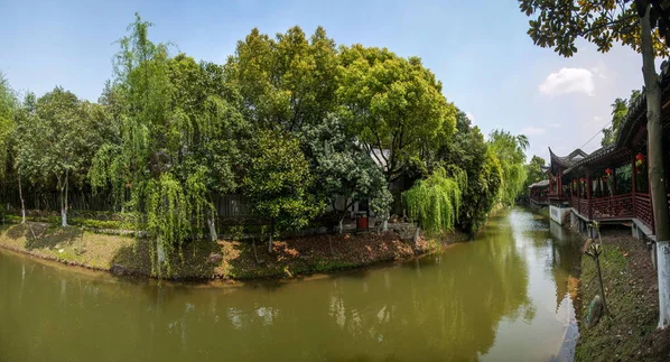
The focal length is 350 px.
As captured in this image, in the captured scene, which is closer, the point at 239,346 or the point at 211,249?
the point at 239,346

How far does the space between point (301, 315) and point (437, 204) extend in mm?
7567

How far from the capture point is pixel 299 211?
38.7 feet

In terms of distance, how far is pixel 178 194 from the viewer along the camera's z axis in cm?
1127

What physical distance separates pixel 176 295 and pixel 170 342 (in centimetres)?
334

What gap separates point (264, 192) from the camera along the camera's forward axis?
38.2 feet

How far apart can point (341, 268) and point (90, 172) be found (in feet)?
31.1

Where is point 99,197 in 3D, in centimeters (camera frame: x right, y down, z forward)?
(-1360, 96, 2046)

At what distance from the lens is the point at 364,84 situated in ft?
44.8

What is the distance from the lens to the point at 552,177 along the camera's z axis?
32370 mm

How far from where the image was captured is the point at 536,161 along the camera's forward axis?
5752cm

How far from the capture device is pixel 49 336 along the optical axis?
26.2 ft

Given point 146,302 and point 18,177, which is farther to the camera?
point 18,177

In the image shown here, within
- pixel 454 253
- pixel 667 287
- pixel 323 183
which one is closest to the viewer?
pixel 667 287

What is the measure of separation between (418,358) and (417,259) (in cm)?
896

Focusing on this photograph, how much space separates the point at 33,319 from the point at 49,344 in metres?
2.15

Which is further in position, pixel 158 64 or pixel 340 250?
pixel 340 250

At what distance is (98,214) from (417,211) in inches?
607

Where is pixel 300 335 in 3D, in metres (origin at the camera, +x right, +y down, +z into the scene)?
(-0.77, 3.48, 8.00)

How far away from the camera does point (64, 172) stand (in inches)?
693

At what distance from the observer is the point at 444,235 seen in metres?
18.6

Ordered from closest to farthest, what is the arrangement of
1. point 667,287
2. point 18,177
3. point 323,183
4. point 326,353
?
point 667,287 < point 326,353 < point 323,183 < point 18,177

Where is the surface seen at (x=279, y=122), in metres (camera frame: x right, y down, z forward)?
(-2.29, -2.42, 14.67)
